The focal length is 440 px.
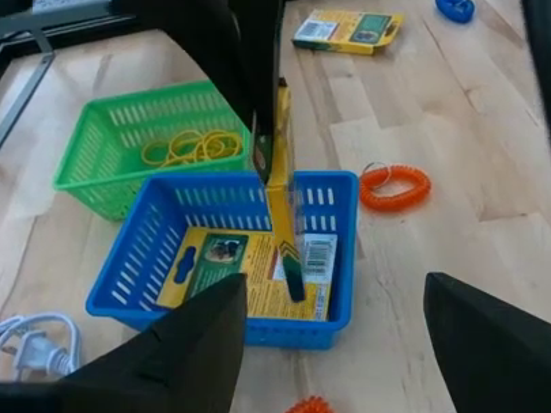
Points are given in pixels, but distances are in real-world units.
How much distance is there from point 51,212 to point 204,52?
0.295 m

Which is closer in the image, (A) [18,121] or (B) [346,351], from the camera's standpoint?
(B) [346,351]

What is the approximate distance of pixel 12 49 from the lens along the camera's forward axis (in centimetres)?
62.5

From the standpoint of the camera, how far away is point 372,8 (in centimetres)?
55.1

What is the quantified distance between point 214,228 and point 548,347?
28.4 cm

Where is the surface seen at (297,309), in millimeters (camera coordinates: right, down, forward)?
(14, 65, 279)

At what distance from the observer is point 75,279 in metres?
0.347

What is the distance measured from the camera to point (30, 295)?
13.54 inches

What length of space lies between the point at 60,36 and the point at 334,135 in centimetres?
44.2

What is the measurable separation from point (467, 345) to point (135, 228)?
0.256m

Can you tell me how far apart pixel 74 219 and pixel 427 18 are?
0.443 meters

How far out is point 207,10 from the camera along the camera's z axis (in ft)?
0.543

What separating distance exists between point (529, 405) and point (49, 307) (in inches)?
13.47

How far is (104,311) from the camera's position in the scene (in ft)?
0.825

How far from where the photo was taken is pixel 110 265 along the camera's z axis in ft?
0.913

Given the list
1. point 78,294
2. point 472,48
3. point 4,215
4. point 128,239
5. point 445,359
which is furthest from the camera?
point 472,48

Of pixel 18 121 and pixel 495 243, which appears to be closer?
pixel 495 243

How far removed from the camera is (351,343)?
27.1 centimetres

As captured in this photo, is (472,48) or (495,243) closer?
(495,243)

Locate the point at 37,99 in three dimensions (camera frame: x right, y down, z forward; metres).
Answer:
(-0.287, -0.129, 0.546)

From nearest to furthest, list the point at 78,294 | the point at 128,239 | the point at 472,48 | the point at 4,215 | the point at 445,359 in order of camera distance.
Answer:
the point at 445,359
the point at 128,239
the point at 78,294
the point at 4,215
the point at 472,48

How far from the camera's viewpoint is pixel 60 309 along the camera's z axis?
13.01 inches

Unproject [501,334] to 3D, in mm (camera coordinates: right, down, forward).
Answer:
(38, 22, 72)
